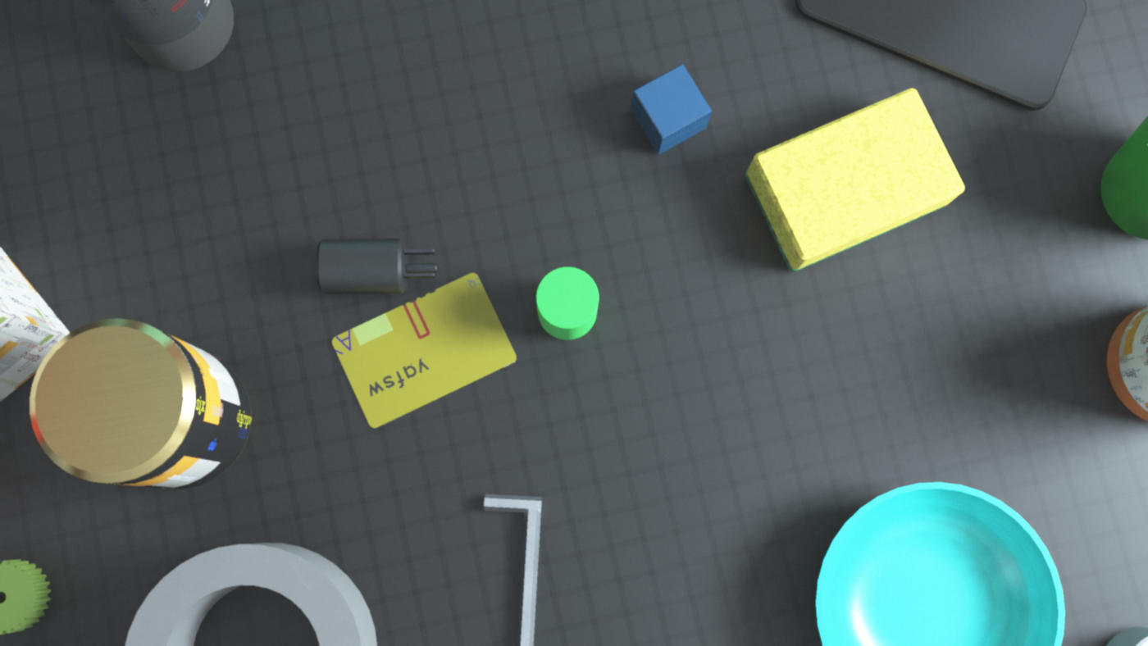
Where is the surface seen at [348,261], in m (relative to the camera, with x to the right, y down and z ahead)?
(-0.117, -0.032, 0.653)

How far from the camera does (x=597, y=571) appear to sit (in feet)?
2.156

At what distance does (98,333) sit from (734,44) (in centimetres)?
36.9

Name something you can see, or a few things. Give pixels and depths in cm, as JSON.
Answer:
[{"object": "hex key", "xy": [527, 557], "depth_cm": 65.1}, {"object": "block", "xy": [670, 109], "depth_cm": 66.5}]

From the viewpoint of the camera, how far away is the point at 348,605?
607mm

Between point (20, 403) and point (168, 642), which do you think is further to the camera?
point (20, 403)

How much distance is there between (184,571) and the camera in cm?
60.9

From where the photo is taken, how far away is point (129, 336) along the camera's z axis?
22.21 inches

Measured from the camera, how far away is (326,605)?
60.7 centimetres

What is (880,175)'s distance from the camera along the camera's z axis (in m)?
0.655

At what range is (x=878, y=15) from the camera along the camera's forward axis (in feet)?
2.288

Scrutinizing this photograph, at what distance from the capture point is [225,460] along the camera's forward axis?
2.112 ft

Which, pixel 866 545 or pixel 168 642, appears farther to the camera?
pixel 866 545

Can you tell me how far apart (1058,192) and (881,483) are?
0.189 meters

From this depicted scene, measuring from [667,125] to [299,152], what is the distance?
203 mm

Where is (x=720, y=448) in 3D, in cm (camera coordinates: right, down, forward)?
(7.8, 6.6, 66.8)

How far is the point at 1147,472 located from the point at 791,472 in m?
0.189
